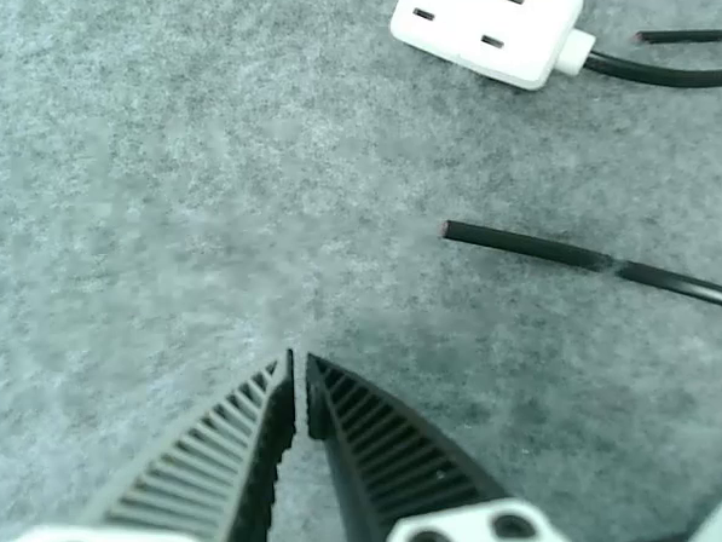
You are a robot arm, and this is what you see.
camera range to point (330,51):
7.1 in.
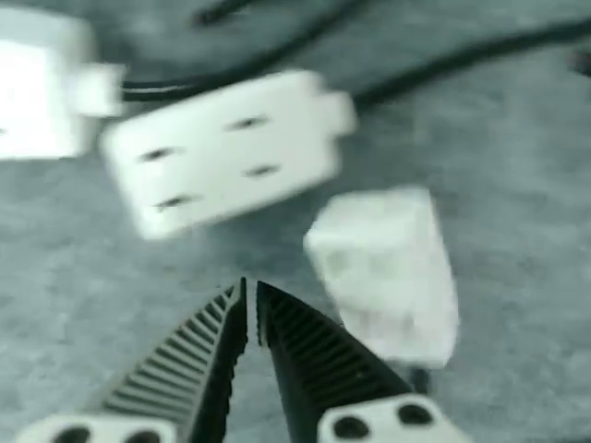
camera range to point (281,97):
3.8 in.
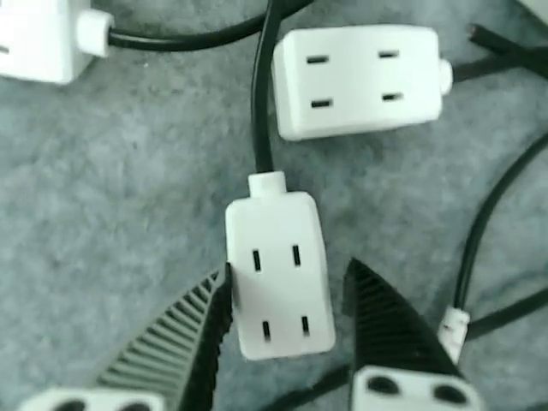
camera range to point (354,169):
5.3 in.
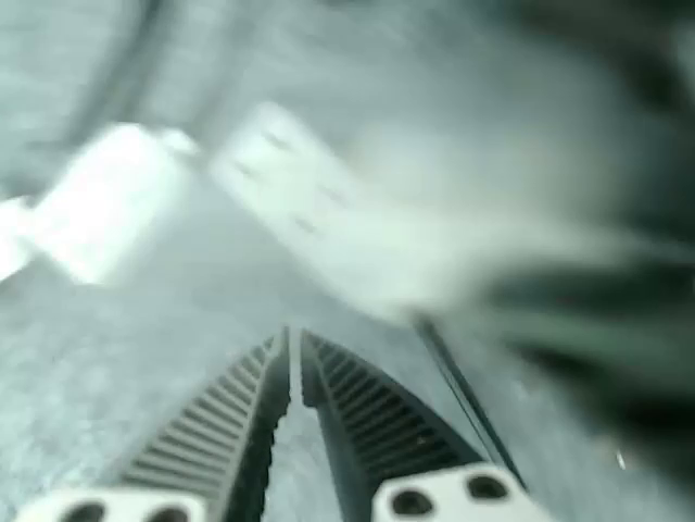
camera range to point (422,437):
3.4 in.
